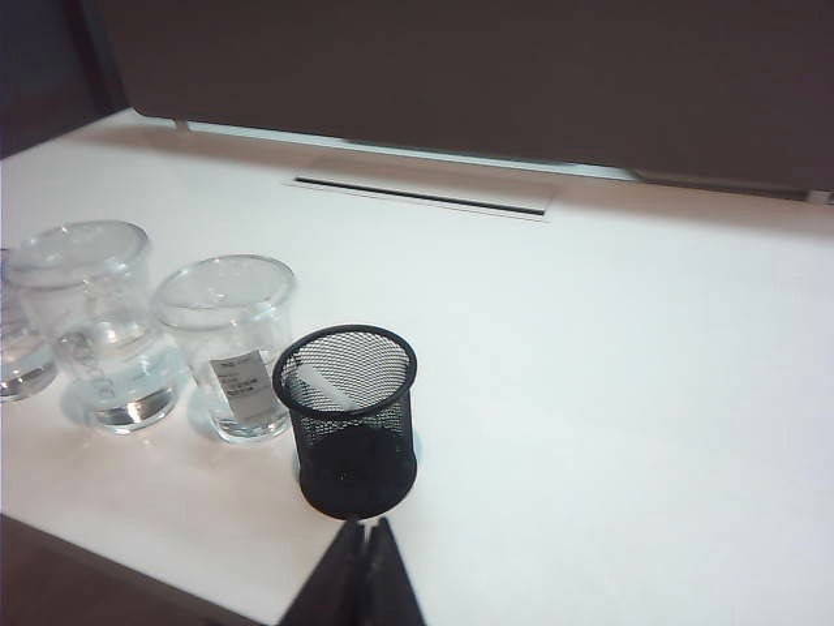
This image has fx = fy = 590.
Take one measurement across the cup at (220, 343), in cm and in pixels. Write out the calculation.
Actual size ≈ 13.5 cm
Edges: (217, 431), (225, 255)
Size in pixels = sqrt((225 - 217)^2 + (431 - 255)^2) = 176 px
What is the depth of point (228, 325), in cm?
37.7
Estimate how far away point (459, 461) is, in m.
0.435
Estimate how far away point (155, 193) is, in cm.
85.3
